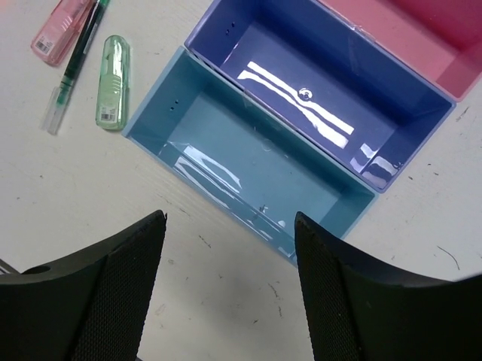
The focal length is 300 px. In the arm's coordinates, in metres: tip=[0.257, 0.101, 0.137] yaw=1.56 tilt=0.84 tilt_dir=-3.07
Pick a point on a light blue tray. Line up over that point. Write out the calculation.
Light blue tray: at (196, 123)
Going straight down, the gripper lands at: (247, 196)
Offset right in the picture ~ -0.048 m
Offset up in the picture ~ 0.066 m
Picture right, in the arm's axes = (cos(yaw), sin(yaw)) = (cos(1.56), sin(1.56)) = (0.011, 1.000)
Picture up, in the arm's axes = (-sin(yaw), cos(yaw)) = (-1.000, 0.011)
Move = offset right * picture right + offset up * picture up = -0.048 * (0.011, 1.000) + 0.066 * (-1.000, 0.011) = (-0.067, -0.047) m
New position = tip + move = (0.257, 0.101) + (-0.067, -0.047) = (0.190, 0.054) m
Distance to move = sqrt((-0.067)**2 + (-0.047)**2) = 0.082 m
Lined up already (within 0.02 m)? 0.082 >= 0.02, so no
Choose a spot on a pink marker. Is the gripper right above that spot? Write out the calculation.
Pink marker: at (54, 40)
Going straight down, the gripper lands at: (247, 196)
Offset right in the picture ~ -0.180 m
Offset up in the picture ~ 0.143 m
Picture right, in the arm's axes = (cos(yaw), sin(yaw)) = (cos(1.56), sin(1.56)) = (0.011, 1.000)
Picture up, in the arm's axes = (-sin(yaw), cos(yaw)) = (-1.000, 0.011)
Move = offset right * picture right + offset up * picture up = -0.180 * (0.011, 1.000) + 0.143 * (-1.000, 0.011) = (-0.145, -0.178) m
New position = tip + move = (0.257, 0.101) + (-0.145, -0.178) = (0.112, -0.077) m
Distance to move = sqrt((-0.145)**2 + (-0.178)**2) = 0.230 m
Lined up (within 0.02 m)? 0.230 >= 0.02, so no
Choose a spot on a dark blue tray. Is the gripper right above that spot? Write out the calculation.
Dark blue tray: at (310, 68)
Going straight down, the gripper lands at: (247, 196)
Offset right in the picture ~ 0.055 m
Offset up in the picture ~ 0.115 m
Picture right, in the arm's axes = (cos(yaw), sin(yaw)) = (cos(1.56), sin(1.56)) = (0.011, 1.000)
Picture up, in the arm's axes = (-sin(yaw), cos(yaw)) = (-1.000, 0.011)
Move = offset right * picture right + offset up * picture up = 0.055 * (0.011, 1.000) + 0.115 * (-1.000, 0.011) = (-0.114, 0.056) m
New position = tip + move = (0.257, 0.101) + (-0.114, 0.056) = (0.143, 0.157) m
Distance to move = sqrt((-0.114)**2 + 0.056**2) = 0.127 m
Lined up (within 0.02 m)? 0.127 >= 0.02, so no
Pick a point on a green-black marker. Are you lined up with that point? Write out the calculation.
Green-black marker: at (61, 94)
Going straight down, the gripper lands at: (247, 196)
Offset right in the picture ~ -0.179 m
Offset up in the picture ~ 0.095 m
Picture right, in the arm's axes = (cos(yaw), sin(yaw)) = (cos(1.56), sin(1.56)) = (0.011, 1.000)
Picture up, in the arm's axes = (-sin(yaw), cos(yaw)) = (-1.000, 0.011)
Move = offset right * picture right + offset up * picture up = -0.179 * (0.011, 1.000) + 0.095 * (-1.000, 0.011) = (-0.097, -0.178) m
New position = tip + move = (0.257, 0.101) + (-0.097, -0.178) = (0.160, -0.077) m
Distance to move = sqrt((-0.097)**2 + (-0.178)**2) = 0.203 m
Lined up (within 0.02 m)? 0.203 >= 0.02, so no
